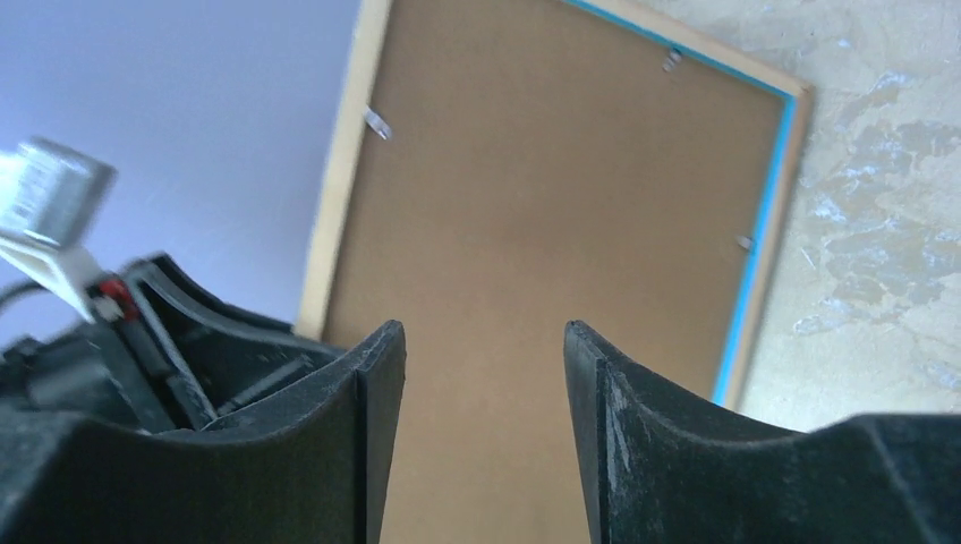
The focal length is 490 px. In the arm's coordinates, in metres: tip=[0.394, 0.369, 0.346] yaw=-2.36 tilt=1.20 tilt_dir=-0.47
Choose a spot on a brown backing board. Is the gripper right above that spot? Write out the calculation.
Brown backing board: at (559, 187)
Going straight down, the gripper lands at: (734, 357)
Gap right in the image ≈ -0.062 m
Gap up in the image ≈ 0.108 m
Image right, in the arm's axes = (cos(yaw), sin(yaw)) = (cos(-2.36), sin(-2.36)) = (-0.710, -0.704)
Image up, in the arm's axes = (-sin(yaw), cos(yaw)) = (0.704, -0.710)
Move = gap right × image right + gap up × image up = -0.062 × (-0.710, -0.704) + 0.108 × (0.704, -0.710) = (0.120, -0.033) m
New position = tip + move = (0.394, 0.369) + (0.120, -0.033) = (0.514, 0.336) m
Distance to move = √(0.120² + (-0.033)²) = 0.124 m
Lined up (within 0.02 m)? 0.124 ≥ 0.02, so no
